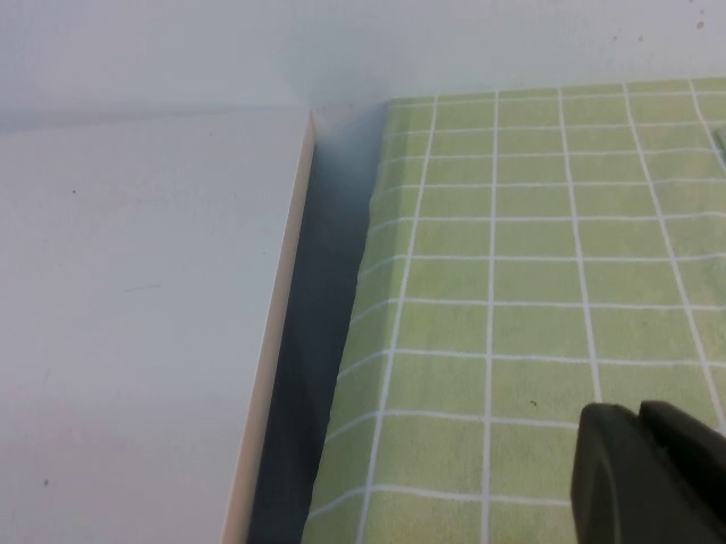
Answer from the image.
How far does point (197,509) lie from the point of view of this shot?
31 cm

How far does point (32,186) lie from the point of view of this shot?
58 cm

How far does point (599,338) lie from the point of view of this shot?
34 cm

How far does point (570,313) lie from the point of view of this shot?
36 cm

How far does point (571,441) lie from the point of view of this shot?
30 cm

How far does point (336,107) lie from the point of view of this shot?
60 cm

